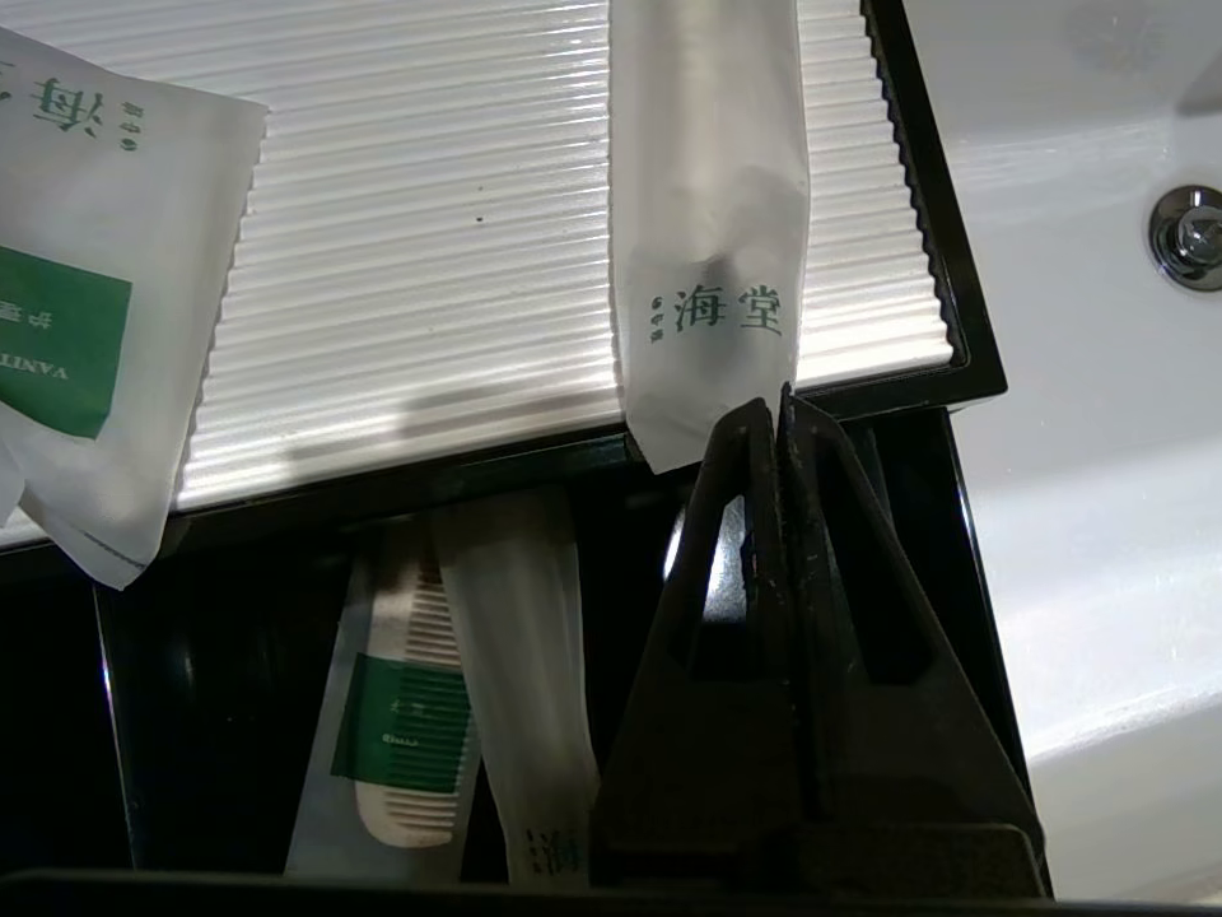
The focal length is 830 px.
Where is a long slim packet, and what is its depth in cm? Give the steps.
Location: (705, 217)
Endpoints: (610, 236), (807, 236)
Size in pixels = 807 - 610 = 197 px
Real size ≈ 3.7 cm
Depth = focal length · real size / size in pixels = 830 · 3.7 / 197 = 15.6 cm
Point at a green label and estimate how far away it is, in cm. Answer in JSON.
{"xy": [19, 320], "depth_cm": 12.1}
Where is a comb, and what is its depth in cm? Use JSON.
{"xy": [406, 726], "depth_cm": 18.9}
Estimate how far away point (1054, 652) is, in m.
0.344
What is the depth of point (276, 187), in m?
0.158
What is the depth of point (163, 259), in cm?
13.9
